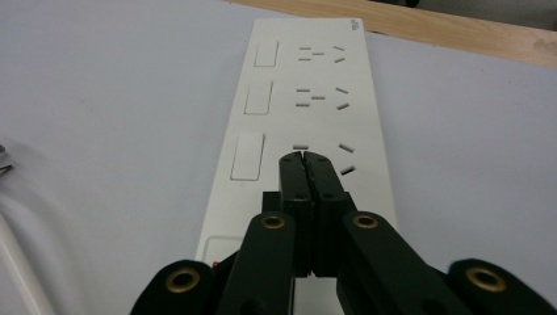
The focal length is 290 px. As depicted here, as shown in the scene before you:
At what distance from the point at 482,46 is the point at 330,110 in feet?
0.67

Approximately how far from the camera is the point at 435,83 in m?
0.21

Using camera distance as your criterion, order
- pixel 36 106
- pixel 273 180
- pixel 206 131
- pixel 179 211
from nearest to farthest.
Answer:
pixel 273 180
pixel 179 211
pixel 206 131
pixel 36 106

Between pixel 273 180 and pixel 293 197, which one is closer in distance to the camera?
pixel 293 197

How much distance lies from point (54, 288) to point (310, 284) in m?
0.13

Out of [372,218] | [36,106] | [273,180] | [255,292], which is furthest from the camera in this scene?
[36,106]

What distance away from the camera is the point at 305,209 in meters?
0.08

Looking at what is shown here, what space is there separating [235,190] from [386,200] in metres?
0.07

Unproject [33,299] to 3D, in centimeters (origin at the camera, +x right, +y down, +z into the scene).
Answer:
(-10.1, 5.9, 11.7)

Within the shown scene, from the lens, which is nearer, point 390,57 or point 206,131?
point 206,131

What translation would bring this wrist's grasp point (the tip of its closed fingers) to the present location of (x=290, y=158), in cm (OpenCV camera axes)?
(-0.4, -0.6, -0.9)

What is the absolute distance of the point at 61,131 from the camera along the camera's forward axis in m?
0.20

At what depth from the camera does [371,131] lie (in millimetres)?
151

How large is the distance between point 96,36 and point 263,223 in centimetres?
29.8

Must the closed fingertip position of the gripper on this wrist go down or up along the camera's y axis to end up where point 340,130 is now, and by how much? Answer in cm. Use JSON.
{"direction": "up", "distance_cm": 2.1}

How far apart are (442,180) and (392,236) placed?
0.12 meters

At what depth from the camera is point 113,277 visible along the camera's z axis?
5.42 inches

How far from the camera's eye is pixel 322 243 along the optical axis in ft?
0.25

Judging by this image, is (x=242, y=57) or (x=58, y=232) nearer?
(x=58, y=232)

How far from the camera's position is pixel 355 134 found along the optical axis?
151 mm

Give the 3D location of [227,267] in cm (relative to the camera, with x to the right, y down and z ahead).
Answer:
(-1.2, 2.5, 6.5)

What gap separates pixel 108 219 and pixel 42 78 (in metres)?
0.17

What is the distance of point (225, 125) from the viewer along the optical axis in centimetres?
19.3

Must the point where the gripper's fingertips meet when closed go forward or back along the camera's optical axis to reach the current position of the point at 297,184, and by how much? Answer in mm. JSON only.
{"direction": "back", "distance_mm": 29}

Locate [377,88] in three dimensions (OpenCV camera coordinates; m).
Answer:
(0.072, -0.050, 0.206)

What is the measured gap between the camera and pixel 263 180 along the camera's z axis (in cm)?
13.7

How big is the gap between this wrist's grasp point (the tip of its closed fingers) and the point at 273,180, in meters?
0.03
